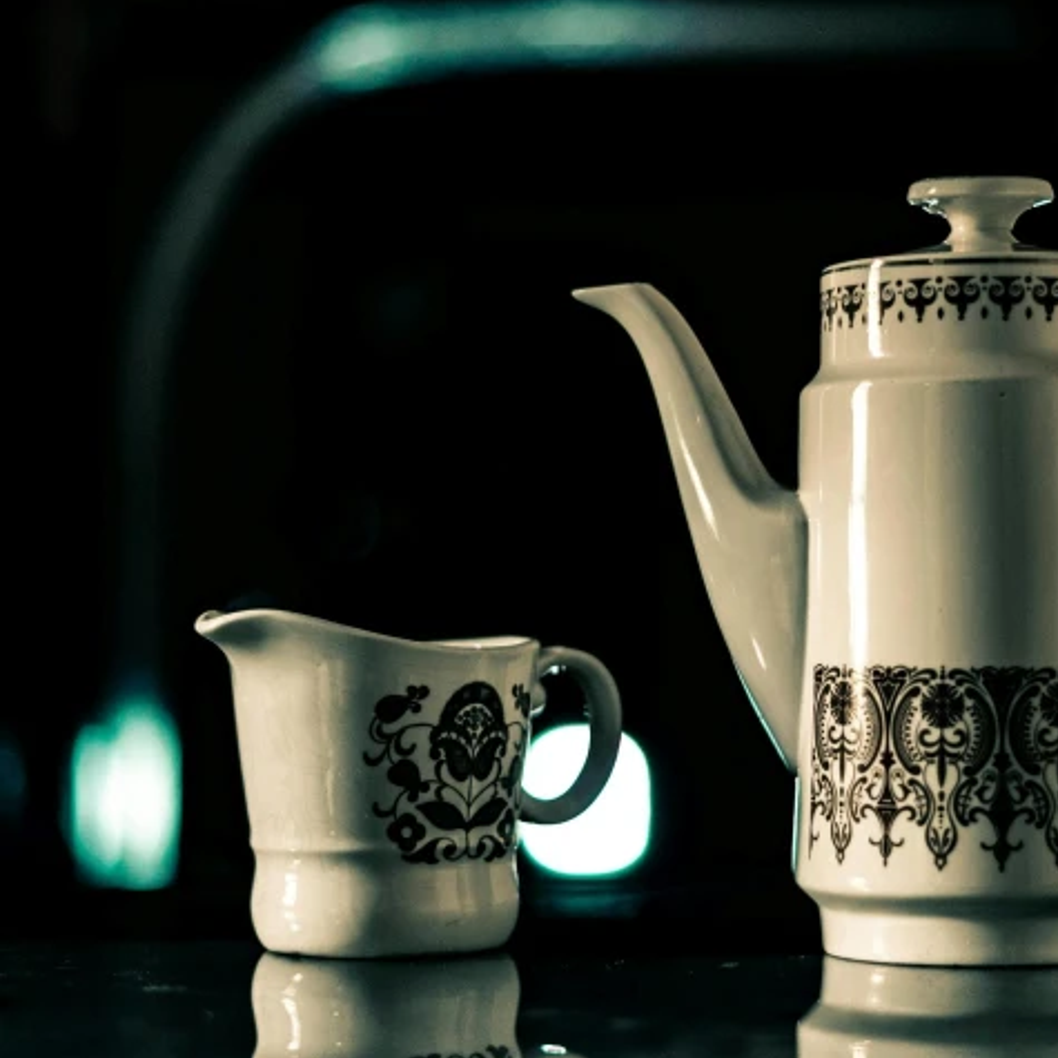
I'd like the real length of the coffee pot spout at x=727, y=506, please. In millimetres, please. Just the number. 148
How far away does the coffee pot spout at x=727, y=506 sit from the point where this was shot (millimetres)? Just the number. 954
